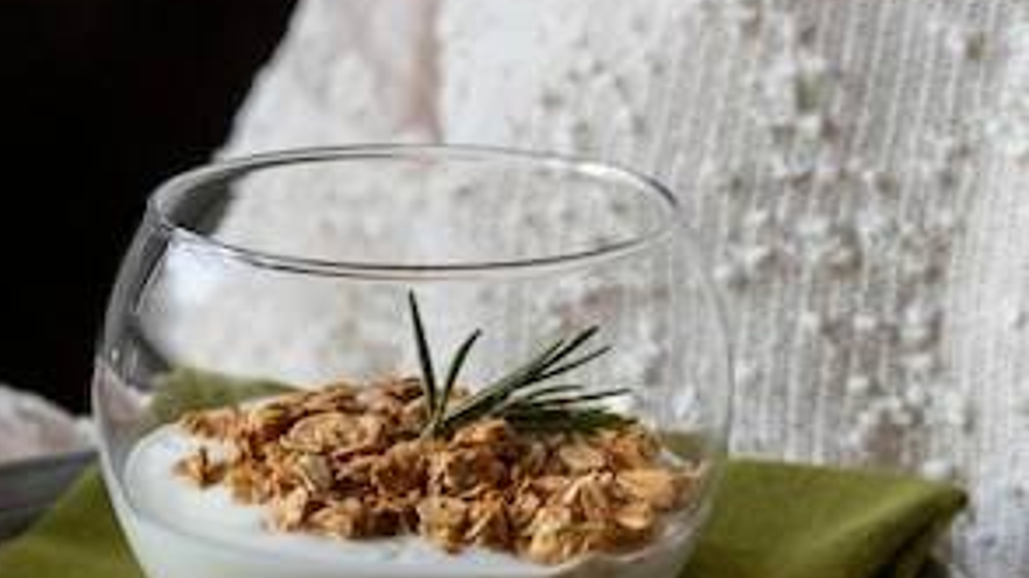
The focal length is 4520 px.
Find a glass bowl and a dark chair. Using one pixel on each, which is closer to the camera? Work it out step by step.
Glass bowl: pixel (411, 411), depth: about 95.7 cm
Dark chair: pixel (54, 169), depth: about 187.4 cm
Compare the depths: 95.7 < 187.4
Answer: glass bowl
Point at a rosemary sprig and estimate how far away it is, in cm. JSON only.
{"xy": [516, 387], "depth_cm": 96.3}
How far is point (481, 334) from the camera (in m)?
0.980
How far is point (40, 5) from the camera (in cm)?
187.7
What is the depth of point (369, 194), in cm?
118.1
